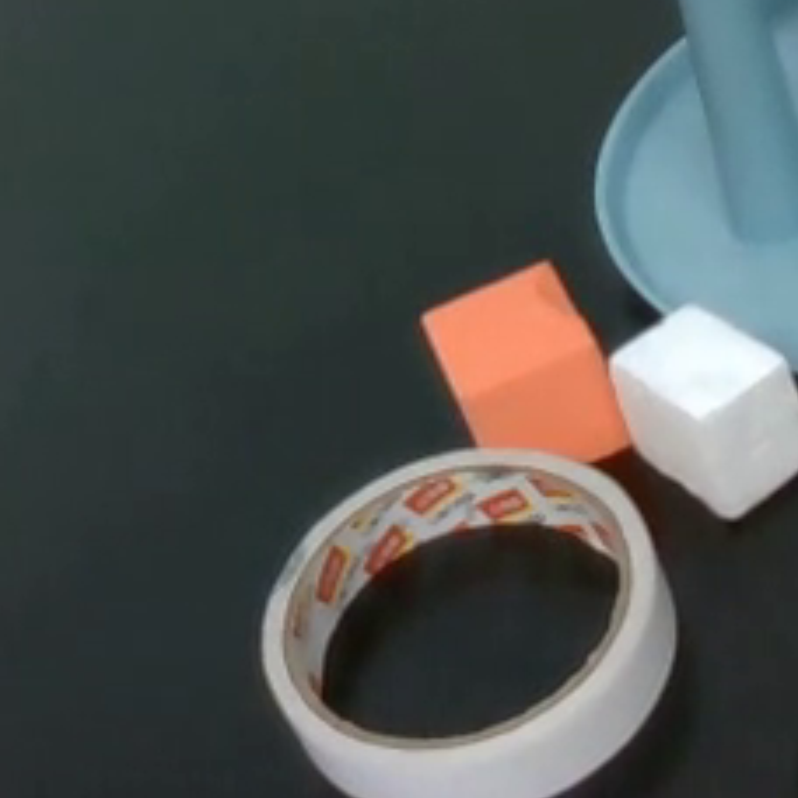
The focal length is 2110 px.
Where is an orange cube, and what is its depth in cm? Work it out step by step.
Location: (533, 351)
Edges: (490, 286), (562, 453)
Size in pixels = √((562 − 490)² + (453 − 286)²) = 182 px
Real size ≈ 4.2 cm
Distance from the camera = focal length × real size / size in pixels = 2110 × 4.2 / 182 = 48.7 cm
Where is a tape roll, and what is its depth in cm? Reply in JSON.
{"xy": [474, 628], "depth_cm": 46.2}
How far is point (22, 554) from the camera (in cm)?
54.8
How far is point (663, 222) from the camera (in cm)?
53.8
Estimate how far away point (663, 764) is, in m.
0.419
